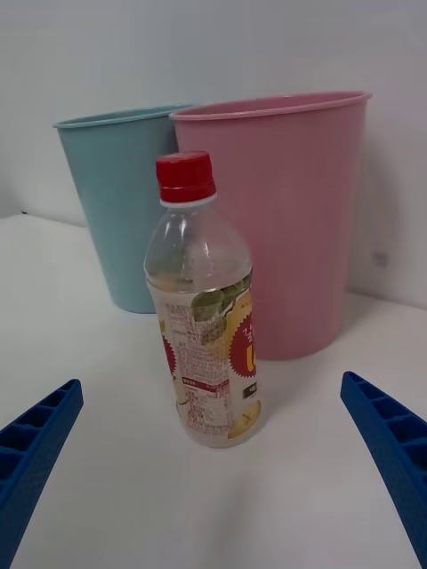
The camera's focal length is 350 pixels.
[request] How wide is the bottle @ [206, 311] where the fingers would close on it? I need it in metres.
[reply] 0.060 m
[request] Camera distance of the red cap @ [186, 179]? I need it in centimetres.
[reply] 18.1 cm
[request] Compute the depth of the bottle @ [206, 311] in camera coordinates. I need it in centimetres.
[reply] 20.3 cm
